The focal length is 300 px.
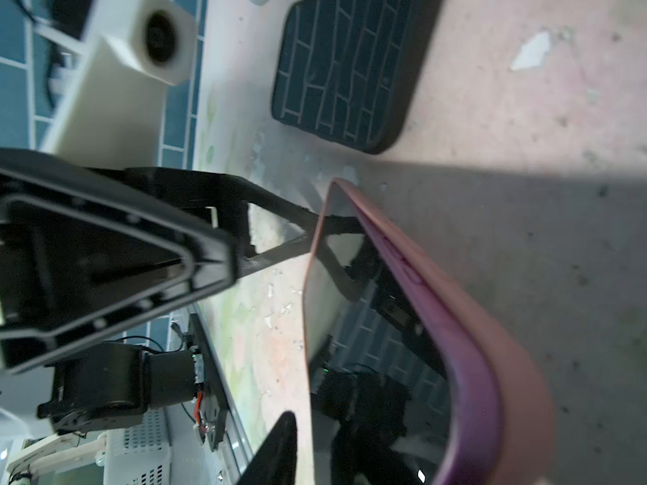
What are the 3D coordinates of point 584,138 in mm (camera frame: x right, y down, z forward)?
(73, -27, 77)

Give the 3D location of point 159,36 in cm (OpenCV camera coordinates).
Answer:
(-6.8, -8.2, 13.9)

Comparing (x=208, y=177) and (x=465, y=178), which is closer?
(x=465, y=178)

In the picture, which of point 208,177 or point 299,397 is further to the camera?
point 299,397

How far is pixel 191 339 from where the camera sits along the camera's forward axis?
465mm

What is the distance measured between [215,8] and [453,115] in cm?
49.2

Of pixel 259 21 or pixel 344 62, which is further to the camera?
pixel 259 21

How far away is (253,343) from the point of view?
0.285 metres

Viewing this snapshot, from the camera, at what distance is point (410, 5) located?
4.83 inches

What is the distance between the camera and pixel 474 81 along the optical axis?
10.6cm

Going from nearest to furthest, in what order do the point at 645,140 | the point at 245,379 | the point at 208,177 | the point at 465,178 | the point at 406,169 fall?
the point at 645,140, the point at 465,178, the point at 406,169, the point at 208,177, the point at 245,379

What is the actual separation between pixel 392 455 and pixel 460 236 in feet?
0.237

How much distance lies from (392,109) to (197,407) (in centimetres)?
39.5

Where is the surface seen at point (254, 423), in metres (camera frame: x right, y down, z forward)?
(-0.061, 0.156, 0.274)

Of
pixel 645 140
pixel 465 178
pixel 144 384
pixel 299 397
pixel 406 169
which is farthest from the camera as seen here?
pixel 144 384

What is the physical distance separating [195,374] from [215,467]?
106 millimetres

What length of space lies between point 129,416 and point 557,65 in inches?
17.45

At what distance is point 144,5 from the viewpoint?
127 mm

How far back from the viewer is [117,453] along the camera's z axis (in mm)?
586

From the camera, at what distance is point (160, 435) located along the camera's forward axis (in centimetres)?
64.3

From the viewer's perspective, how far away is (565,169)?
0.262 ft

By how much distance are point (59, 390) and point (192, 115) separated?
18.05 inches

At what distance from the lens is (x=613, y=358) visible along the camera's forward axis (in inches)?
2.66
